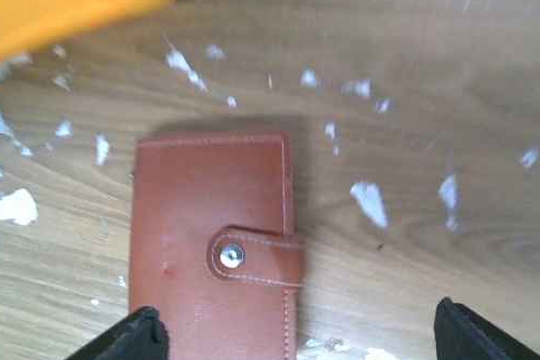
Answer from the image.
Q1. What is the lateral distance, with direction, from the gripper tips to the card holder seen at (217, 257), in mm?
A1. Left: 35 millimetres.

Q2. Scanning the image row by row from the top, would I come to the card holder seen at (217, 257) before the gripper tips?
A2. Yes.

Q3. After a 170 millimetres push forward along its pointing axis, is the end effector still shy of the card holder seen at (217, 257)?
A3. No.

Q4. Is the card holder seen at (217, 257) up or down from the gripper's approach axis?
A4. Down.

